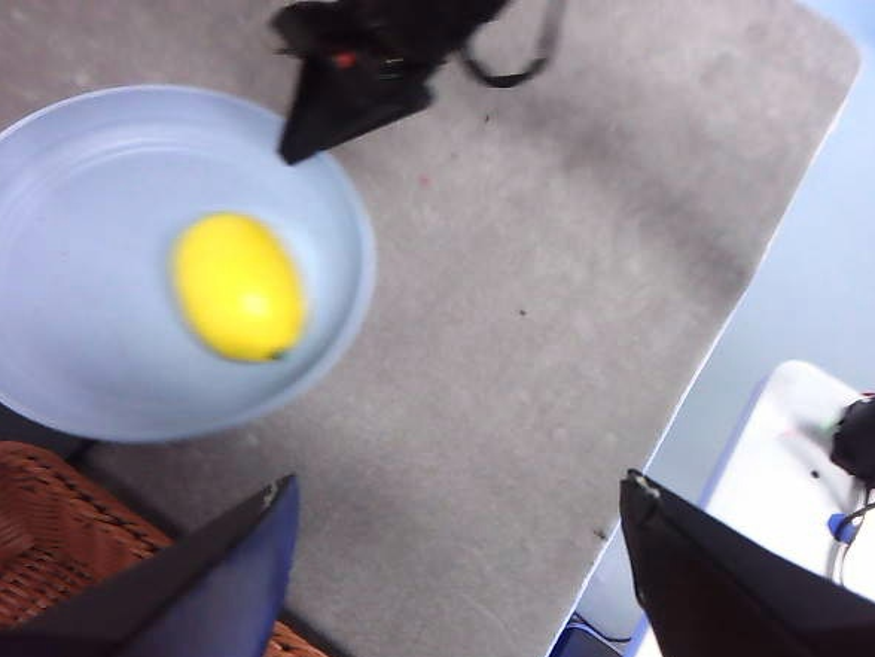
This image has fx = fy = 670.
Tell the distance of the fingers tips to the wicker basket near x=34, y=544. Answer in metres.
It's 0.328 metres.
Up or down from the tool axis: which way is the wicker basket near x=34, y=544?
You'd move down.
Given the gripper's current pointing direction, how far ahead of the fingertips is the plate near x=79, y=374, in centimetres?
24.8 centimetres ahead.
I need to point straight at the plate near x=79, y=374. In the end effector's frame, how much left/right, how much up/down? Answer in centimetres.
Go 22.0 centimetres to the left and 7.4 centimetres down.
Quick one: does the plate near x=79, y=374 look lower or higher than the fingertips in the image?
The plate near x=79, y=374 is higher in the image.
